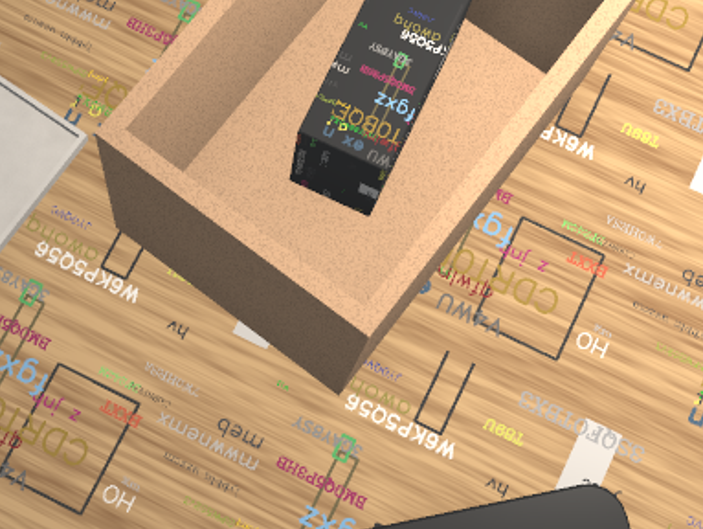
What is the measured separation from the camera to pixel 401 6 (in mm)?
857

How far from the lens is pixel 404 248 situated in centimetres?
90.1

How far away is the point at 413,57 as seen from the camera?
84.7 cm

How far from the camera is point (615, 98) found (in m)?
0.957

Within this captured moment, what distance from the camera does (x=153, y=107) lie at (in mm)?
748

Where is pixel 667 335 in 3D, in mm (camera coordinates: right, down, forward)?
(221, 51, 907)

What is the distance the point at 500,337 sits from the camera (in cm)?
89.3

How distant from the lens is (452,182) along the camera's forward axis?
92.0 cm

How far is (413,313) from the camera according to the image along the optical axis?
89.1 cm

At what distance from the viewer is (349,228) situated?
2.958 feet
